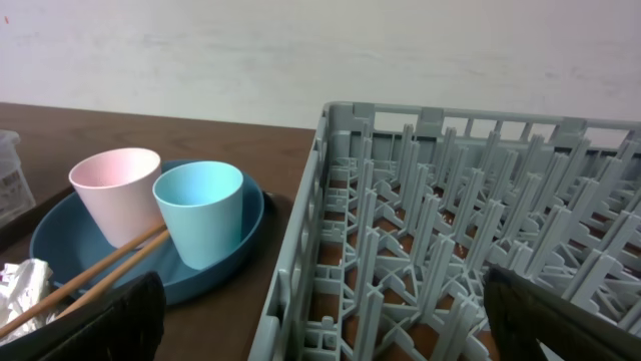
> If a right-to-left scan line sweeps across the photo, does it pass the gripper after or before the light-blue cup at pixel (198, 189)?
before
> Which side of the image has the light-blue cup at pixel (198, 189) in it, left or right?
left
